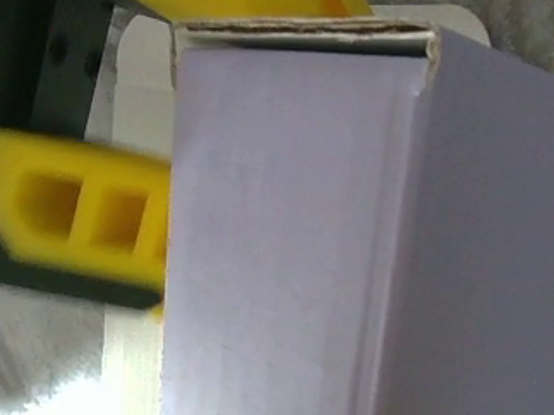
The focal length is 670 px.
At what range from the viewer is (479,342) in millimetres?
98

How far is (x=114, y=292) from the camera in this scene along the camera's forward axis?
120 millimetres

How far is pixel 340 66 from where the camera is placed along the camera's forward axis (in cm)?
7.9

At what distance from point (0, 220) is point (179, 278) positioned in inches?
1.55

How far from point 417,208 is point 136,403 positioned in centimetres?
27.3

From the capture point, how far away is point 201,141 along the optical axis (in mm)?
92

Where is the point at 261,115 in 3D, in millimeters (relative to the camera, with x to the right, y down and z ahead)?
(-2, -11, 86)

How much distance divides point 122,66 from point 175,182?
0.232 m

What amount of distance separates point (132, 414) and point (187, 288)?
0.250 m

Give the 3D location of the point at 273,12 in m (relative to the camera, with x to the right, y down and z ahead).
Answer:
(0.000, -0.032, 0.114)

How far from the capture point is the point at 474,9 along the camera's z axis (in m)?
0.212

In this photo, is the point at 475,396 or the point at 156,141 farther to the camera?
the point at 156,141

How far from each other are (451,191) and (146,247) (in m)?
0.057

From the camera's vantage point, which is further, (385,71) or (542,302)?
(542,302)

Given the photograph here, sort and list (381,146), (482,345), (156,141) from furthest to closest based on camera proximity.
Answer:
(156,141) > (482,345) > (381,146)

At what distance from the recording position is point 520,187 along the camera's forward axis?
102 millimetres

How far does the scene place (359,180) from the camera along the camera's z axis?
0.078 meters

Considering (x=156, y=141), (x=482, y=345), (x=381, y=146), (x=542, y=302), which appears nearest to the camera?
(x=381, y=146)

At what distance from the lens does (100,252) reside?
0.117 m

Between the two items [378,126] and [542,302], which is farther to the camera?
[542,302]

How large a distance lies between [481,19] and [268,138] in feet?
0.491

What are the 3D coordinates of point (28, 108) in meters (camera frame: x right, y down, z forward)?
(-0.053, -0.021, 0.152)

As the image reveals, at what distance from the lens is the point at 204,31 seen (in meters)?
0.094
